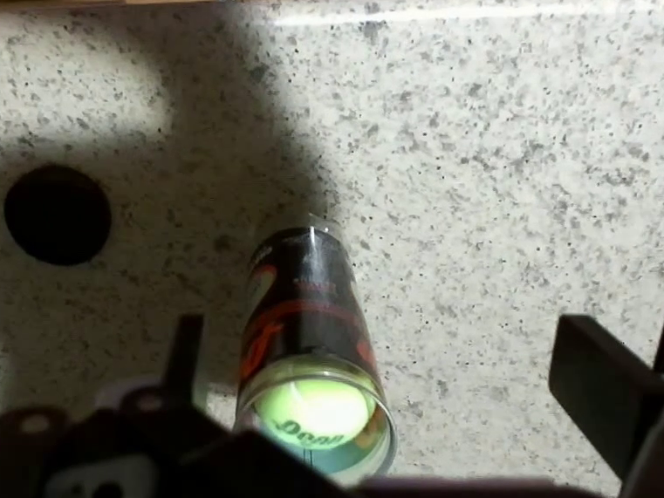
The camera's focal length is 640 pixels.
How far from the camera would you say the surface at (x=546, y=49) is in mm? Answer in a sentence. That's 449 mm.
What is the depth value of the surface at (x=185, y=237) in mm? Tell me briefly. Somewhere near 478 mm.
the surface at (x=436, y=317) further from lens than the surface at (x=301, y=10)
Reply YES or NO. YES
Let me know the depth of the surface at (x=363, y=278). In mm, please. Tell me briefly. 510 mm or so.
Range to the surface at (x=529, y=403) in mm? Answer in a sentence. It's 578 mm away.
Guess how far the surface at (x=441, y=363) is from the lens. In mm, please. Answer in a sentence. That's 552 mm.
